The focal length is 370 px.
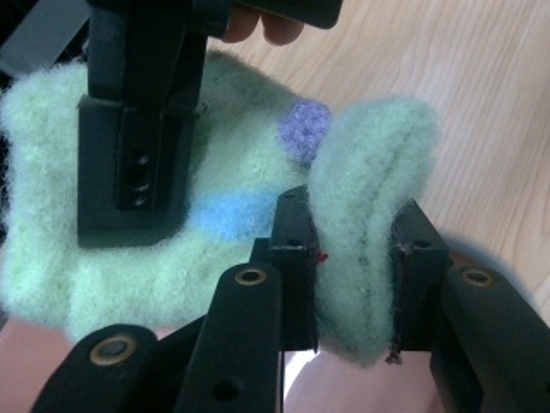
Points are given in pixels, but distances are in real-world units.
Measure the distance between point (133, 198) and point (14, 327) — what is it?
0.222 metres

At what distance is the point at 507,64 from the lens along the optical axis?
0.238 m

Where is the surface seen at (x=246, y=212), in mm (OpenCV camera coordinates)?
(-8, 2, 103)

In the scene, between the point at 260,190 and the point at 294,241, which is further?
the point at 260,190

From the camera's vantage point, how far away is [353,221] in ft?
0.272

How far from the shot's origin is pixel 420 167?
85 mm

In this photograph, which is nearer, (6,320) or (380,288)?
(380,288)

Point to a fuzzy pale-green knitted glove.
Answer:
(158, 250)

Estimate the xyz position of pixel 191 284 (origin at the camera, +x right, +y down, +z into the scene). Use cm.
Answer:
(-2.4, 2.3, 11.3)

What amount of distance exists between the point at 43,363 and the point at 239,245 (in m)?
0.235

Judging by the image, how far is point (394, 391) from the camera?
190mm

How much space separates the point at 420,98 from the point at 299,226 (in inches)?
8.55

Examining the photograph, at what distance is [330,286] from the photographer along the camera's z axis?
8.5 centimetres

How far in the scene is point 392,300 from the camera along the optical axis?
8.1 cm

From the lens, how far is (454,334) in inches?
2.60

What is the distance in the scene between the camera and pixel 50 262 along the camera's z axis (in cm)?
11.6

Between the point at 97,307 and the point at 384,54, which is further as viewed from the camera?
the point at 384,54
